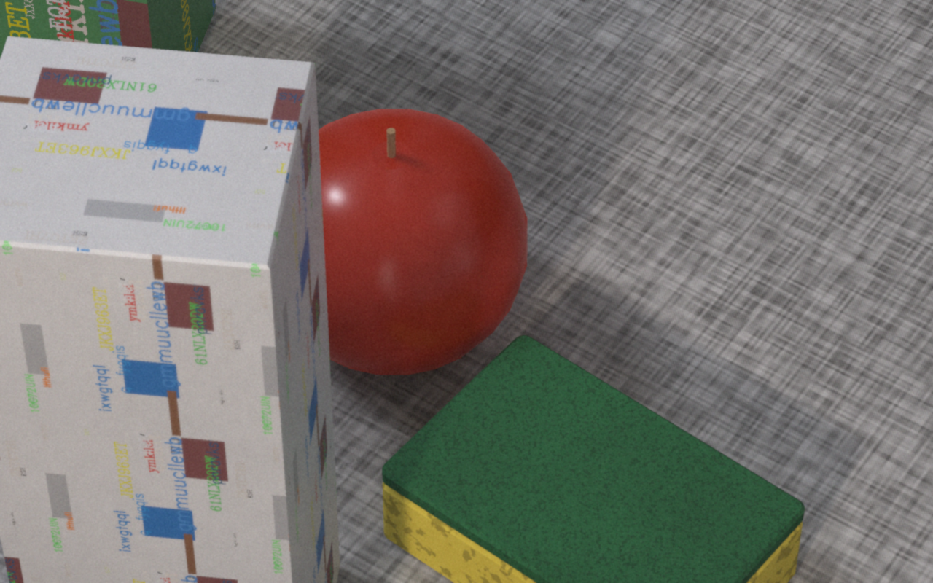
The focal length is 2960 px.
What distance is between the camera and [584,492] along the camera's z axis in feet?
2.757

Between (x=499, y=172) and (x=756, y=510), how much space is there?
0.130m

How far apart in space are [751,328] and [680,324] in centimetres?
2.2

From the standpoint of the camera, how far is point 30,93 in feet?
2.300

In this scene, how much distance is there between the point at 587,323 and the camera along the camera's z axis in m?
0.925

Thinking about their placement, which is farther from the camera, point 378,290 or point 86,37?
point 86,37

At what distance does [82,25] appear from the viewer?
943 mm

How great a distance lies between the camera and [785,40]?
1009 millimetres

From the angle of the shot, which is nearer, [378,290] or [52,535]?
[52,535]

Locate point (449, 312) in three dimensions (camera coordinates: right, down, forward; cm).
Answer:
(-0.5, 0.6, 86.7)

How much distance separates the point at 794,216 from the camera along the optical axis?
0.955 metres

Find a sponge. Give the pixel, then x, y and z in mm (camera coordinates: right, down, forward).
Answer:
(578, 488), at (32, 56, 841)

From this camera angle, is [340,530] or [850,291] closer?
[340,530]

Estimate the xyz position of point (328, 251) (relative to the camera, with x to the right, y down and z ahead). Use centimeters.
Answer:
(-4.0, -1.2, 86.1)

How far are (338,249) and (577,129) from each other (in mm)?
148

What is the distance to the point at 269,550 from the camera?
74.6cm

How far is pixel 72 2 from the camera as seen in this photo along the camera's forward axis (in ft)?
3.073

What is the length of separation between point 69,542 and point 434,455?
13.3 cm
